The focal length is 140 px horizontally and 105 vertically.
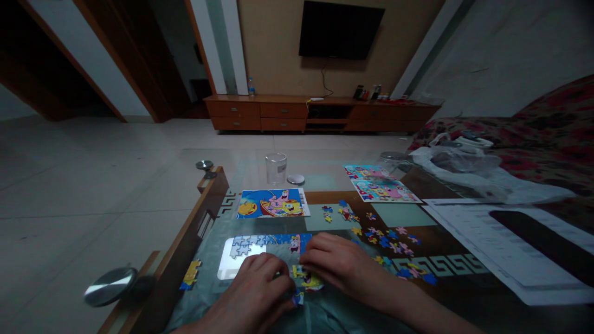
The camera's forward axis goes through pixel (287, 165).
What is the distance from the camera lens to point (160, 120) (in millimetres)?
1887

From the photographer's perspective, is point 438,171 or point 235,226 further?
point 438,171

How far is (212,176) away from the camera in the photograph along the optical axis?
0.54 metres

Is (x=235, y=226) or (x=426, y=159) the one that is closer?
(x=235, y=226)

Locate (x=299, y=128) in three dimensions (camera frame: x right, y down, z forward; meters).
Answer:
(0.131, -0.538, 1.595)

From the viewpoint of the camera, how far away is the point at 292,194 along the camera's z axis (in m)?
0.38

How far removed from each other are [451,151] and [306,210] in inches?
20.51

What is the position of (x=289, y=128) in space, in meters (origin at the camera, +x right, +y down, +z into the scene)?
(0.019, -0.529, 1.578)

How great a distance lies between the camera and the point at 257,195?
0.38 m

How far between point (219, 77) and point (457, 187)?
1.99 m

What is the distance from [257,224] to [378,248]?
0.29 meters

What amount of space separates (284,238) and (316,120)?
1.57 metres

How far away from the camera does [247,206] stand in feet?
1.13

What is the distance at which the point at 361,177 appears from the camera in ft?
1.52

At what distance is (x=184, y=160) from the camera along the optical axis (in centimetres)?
111.7

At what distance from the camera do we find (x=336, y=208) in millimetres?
351

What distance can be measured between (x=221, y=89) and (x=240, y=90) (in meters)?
0.20

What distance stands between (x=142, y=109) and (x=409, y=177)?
2617 millimetres

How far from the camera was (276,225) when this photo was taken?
0.41 m

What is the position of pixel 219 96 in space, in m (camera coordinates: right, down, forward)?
(-0.741, -0.988, 1.575)
